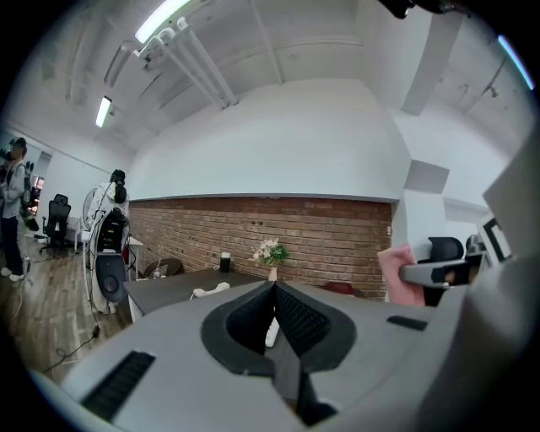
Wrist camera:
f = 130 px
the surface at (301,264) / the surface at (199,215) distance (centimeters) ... 118.4
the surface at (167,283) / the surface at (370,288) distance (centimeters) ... 134.7
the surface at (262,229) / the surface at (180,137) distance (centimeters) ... 215.7
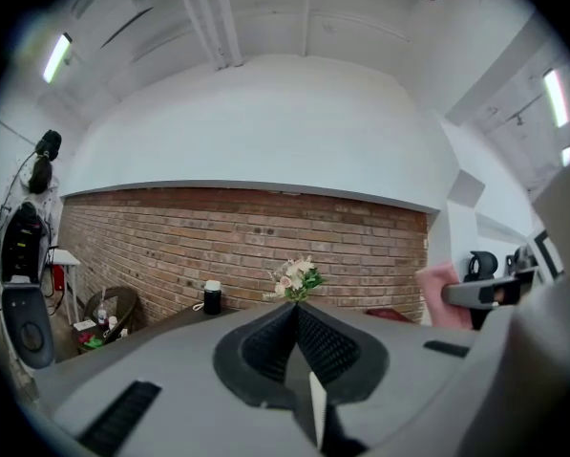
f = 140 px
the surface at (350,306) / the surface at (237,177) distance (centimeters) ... 92.9
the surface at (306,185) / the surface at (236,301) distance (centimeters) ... 71.9
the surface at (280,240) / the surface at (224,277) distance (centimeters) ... 37.6
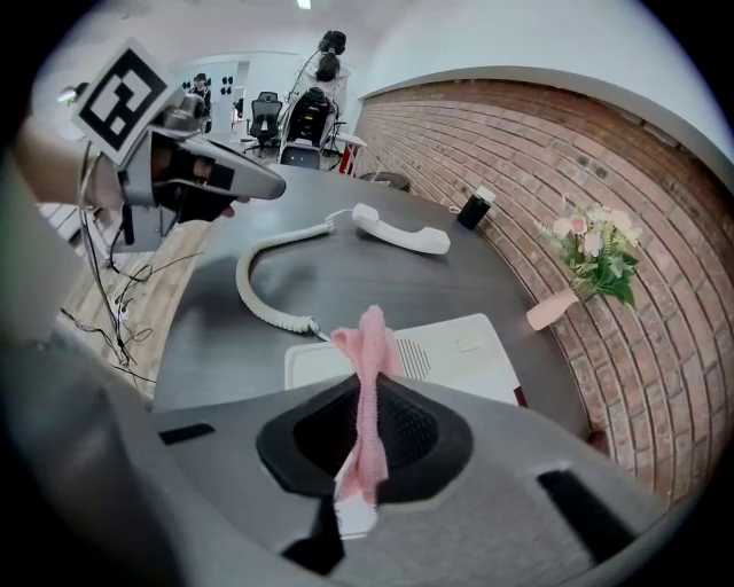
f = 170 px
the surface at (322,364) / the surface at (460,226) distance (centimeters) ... 64.0
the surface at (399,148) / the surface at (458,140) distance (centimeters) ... 77.4
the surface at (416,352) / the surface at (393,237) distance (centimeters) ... 23.6
